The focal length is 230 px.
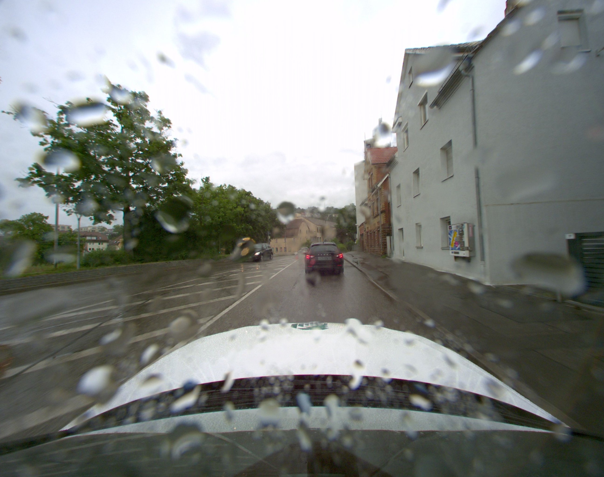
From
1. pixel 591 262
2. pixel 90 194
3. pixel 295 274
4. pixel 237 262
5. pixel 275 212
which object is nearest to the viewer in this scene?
pixel 591 262

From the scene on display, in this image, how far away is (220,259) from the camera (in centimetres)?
1884

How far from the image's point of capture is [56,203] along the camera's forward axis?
12.9 metres

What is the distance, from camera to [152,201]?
14.0m

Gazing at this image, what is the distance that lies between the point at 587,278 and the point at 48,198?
2077 centimetres

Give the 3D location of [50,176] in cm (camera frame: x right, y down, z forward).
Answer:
(-1436, -333, 1267)

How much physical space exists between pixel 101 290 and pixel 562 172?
1437 cm

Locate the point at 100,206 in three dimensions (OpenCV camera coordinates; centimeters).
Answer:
(-1166, -169, 1279)

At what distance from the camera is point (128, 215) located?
1393 cm

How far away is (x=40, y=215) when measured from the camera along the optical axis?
49938mm

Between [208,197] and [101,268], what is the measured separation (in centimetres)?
1161

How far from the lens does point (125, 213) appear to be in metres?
13.8

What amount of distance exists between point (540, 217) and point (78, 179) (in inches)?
739

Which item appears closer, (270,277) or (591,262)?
(591,262)

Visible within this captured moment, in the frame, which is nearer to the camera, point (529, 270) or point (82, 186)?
point (529, 270)

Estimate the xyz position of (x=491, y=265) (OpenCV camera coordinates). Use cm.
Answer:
(514, 79, 628)

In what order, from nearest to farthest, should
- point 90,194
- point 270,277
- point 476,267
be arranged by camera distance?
point 476,267 → point 270,277 → point 90,194

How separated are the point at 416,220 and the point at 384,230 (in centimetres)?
730

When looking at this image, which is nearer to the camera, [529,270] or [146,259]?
[529,270]

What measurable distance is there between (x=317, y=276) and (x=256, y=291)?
3.13 meters

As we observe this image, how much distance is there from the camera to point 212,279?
922 cm

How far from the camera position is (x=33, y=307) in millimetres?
5451

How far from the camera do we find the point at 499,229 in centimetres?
634
